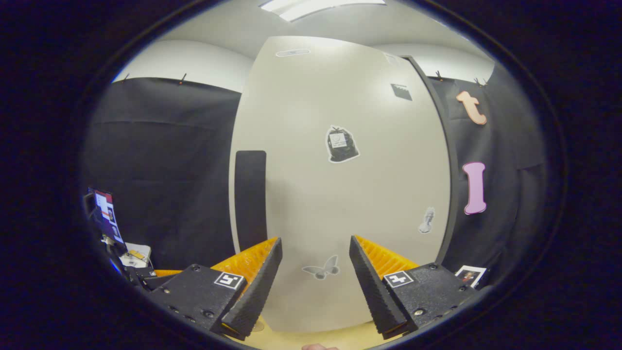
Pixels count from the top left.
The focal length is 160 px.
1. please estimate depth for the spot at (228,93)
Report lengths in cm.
80.2 cm
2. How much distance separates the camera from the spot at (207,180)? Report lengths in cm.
70.0 cm
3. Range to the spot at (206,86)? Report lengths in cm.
68.2 cm
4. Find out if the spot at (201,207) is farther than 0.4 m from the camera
Yep
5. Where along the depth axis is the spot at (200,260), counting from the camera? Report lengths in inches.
23.4 in
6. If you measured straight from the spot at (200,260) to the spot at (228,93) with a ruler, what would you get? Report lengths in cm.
121.5 cm
